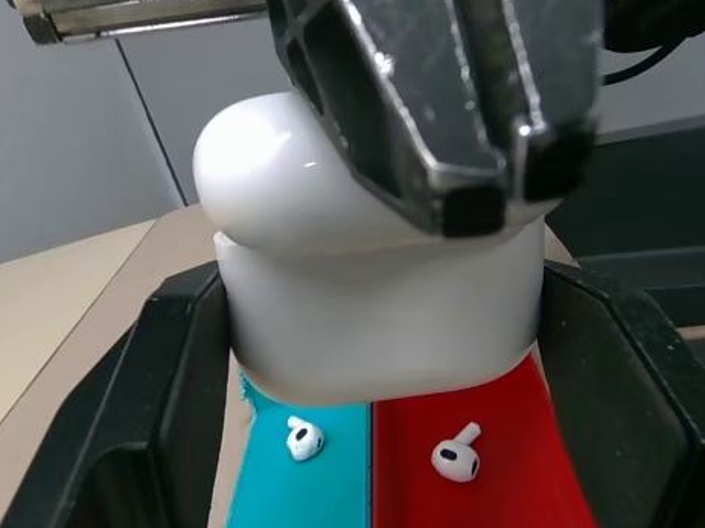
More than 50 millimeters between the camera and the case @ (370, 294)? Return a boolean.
true
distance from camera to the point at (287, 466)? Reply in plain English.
Estimated at 269 millimeters.
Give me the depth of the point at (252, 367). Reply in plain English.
Around 93 millimeters.
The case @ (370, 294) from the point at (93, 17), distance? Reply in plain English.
61 millimeters
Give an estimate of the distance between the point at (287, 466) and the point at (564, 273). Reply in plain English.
The distance is about 210 millimeters.
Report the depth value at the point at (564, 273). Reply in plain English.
Roughly 88 millimeters.
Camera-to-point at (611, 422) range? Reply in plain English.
Roughly 74 millimeters from the viewpoint.
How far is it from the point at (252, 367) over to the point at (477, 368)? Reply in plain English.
I'd say 34 millimeters.
